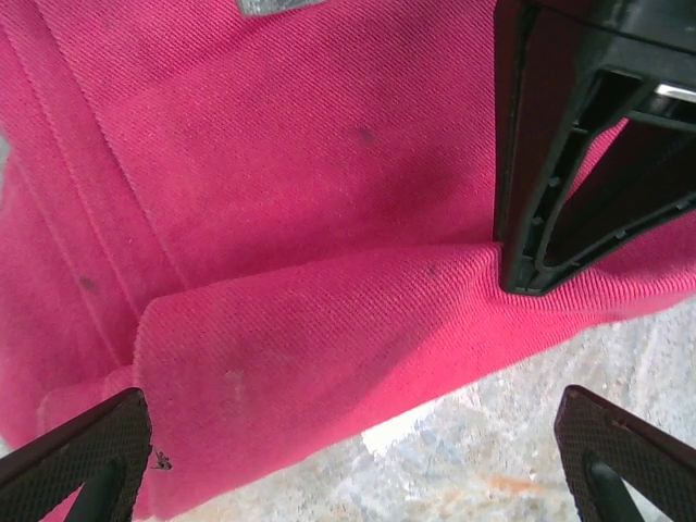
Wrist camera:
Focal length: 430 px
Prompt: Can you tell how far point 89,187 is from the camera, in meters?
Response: Point 89,187 sits about 0.156 m away.

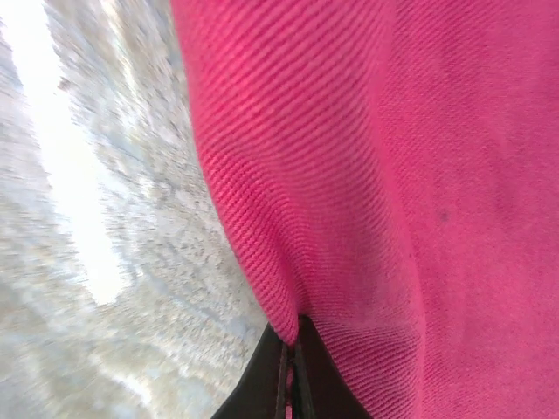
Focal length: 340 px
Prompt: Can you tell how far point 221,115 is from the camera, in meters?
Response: Point 221,115 sits about 0.082 m away.

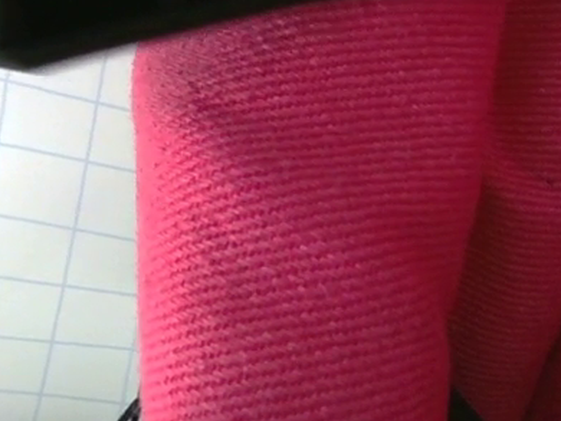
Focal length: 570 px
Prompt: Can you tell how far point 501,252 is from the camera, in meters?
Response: Point 501,252 sits about 0.075 m away.

